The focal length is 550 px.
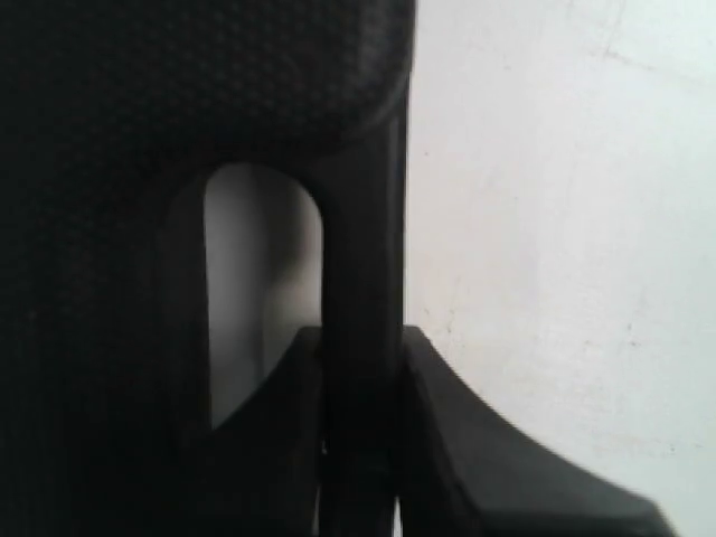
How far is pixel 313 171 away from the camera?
8.4 centimetres

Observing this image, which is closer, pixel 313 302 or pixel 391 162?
pixel 391 162

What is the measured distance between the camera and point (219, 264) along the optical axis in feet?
0.419

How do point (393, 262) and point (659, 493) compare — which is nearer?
point (393, 262)

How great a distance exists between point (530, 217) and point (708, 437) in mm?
77

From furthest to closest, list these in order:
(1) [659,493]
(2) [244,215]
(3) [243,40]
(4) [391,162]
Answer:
1. (1) [659,493]
2. (2) [244,215]
3. (4) [391,162]
4. (3) [243,40]

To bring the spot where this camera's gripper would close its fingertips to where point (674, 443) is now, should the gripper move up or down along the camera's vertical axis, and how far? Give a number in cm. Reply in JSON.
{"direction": "down", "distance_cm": 1.9}

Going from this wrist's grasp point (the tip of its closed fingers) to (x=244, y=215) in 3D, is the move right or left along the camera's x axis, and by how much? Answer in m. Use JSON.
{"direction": "left", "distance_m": 0.027}

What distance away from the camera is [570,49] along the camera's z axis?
4.64 inches

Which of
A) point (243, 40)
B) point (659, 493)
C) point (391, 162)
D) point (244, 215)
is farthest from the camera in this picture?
point (659, 493)

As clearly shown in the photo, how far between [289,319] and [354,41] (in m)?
0.080

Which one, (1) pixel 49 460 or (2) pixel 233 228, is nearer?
(1) pixel 49 460

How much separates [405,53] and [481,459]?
0.167 feet

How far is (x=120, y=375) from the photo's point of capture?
0.245ft

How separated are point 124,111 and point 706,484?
165 millimetres

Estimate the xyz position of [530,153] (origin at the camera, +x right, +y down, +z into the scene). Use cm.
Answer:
(3.9, -2.0, 12.3)

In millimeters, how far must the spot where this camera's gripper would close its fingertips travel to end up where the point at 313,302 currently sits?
24

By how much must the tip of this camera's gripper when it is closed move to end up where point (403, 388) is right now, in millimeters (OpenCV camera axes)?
(6, -7, -25)

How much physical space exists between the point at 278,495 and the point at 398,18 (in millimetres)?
55

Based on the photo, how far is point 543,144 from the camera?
0.402 feet

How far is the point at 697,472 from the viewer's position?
145 mm

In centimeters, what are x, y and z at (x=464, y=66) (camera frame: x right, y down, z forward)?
(2.3, -3.8, 11.8)

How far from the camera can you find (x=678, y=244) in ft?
0.424

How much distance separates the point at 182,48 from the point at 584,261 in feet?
0.336

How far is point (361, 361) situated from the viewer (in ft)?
0.310

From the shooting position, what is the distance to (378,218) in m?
0.088

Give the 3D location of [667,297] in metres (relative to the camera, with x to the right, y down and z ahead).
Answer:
(0.074, 0.013, 0.132)
